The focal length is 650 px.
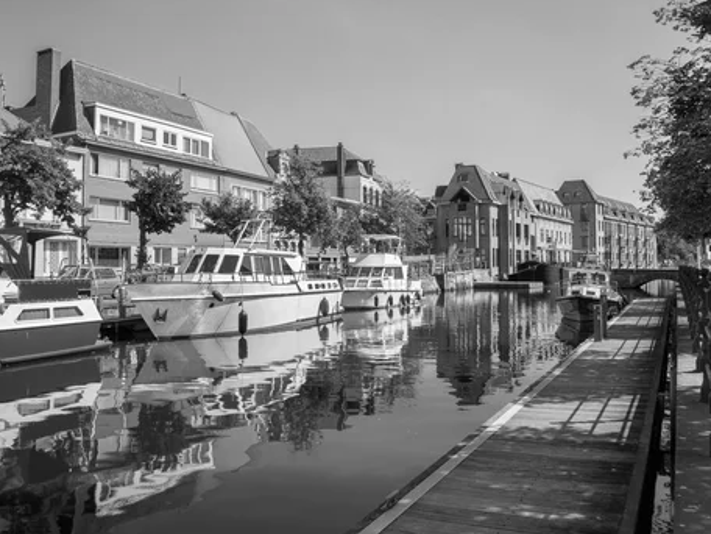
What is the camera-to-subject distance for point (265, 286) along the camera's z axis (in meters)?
29.7

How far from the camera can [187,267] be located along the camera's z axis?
1084 inches

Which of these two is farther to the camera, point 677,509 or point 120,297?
point 120,297

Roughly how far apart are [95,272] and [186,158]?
14.4 metres

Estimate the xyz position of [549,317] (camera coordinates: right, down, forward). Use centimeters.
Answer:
(1188, 311, 4079)

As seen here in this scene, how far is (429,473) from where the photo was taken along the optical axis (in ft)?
24.8

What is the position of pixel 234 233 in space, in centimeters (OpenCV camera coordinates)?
(-763, -212, 4075)

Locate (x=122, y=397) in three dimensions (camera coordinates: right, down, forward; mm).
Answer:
(-5565, 3108, 15266)

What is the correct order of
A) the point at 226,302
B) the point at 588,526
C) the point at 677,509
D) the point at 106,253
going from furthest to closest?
the point at 106,253
the point at 226,302
the point at 588,526
the point at 677,509

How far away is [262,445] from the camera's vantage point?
11.1 meters

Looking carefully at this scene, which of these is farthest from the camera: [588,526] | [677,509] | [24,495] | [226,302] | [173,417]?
[226,302]

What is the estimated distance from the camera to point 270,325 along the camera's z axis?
98.7 ft

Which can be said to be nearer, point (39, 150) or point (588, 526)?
point (588, 526)

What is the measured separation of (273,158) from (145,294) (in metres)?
37.3

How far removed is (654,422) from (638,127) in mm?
14056

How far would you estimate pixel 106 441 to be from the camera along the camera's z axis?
1120 cm

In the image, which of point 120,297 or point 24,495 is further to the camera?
point 120,297

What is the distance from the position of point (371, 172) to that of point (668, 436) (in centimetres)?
6723

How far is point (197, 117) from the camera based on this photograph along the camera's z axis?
50.8 metres

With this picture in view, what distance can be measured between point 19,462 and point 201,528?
4104 millimetres

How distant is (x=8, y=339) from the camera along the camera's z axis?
19.2 metres

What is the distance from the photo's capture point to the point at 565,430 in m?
9.49

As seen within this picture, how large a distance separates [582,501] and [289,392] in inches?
391
